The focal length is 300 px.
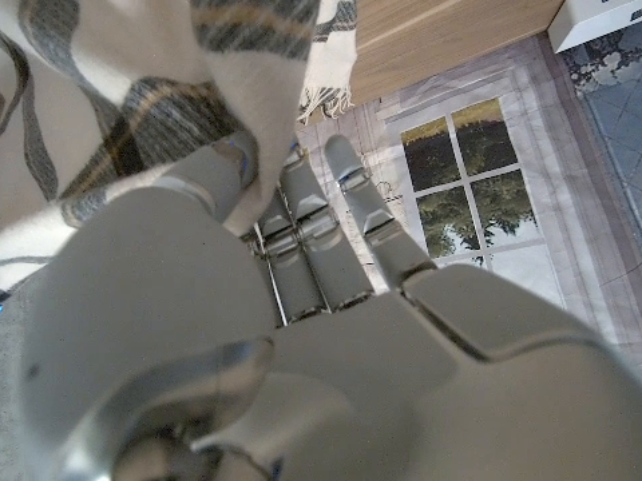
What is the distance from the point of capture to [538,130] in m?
0.573

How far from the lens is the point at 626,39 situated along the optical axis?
1.839ft

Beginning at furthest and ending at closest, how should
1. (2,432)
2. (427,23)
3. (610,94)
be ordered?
(2,432) > (610,94) > (427,23)

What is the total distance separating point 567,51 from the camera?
579mm

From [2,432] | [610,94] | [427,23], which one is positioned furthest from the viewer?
[2,432]

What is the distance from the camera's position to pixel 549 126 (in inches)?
22.47

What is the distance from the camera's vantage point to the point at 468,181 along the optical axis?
1.936ft

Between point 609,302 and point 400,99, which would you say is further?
point 400,99

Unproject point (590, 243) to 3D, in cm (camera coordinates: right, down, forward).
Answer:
(40.5, 0.6, 52.9)

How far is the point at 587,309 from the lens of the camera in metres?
0.522

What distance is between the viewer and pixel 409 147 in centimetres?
62.9

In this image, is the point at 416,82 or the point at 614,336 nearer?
the point at 614,336

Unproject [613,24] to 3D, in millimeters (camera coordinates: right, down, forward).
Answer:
(432, -299, 534)

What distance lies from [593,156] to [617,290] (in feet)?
0.631

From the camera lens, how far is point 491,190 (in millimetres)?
577

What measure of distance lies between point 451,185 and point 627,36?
315mm

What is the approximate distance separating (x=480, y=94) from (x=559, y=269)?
309 mm

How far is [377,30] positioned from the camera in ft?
1.540

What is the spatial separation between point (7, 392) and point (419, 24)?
1.220 m

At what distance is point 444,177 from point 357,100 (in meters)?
0.225

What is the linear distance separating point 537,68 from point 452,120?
14.2 cm

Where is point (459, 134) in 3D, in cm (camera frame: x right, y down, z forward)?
(25.0, -18.1, 60.7)

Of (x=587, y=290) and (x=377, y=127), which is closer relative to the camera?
(x=587, y=290)
